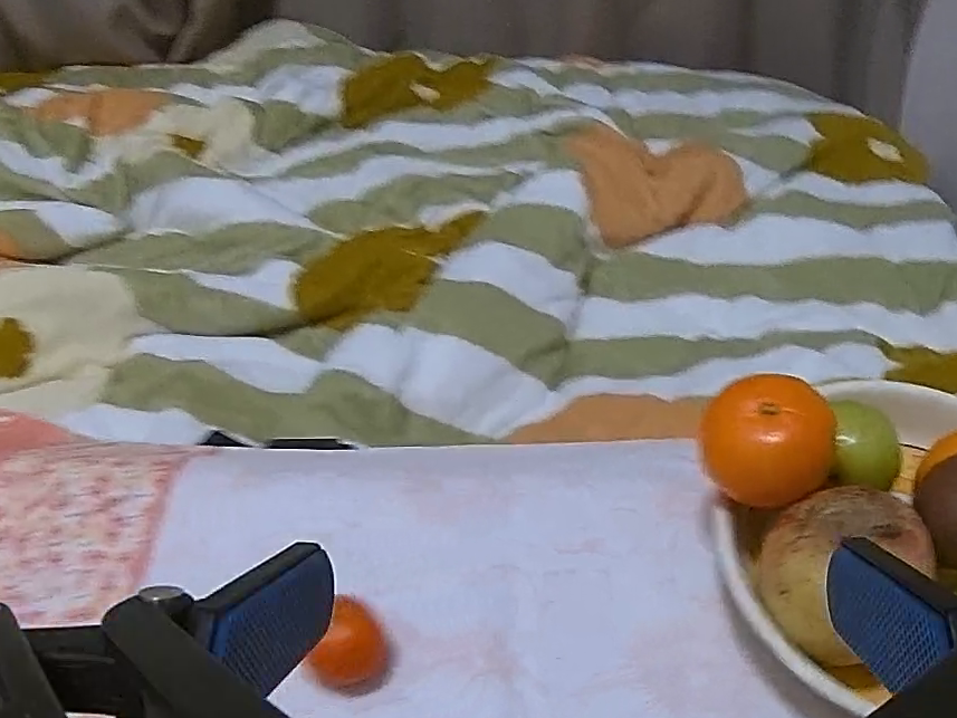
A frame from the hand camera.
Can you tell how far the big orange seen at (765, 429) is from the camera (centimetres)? Approx. 32.7 centimetres.
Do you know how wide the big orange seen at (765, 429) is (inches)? Approx. 2.2 inches.
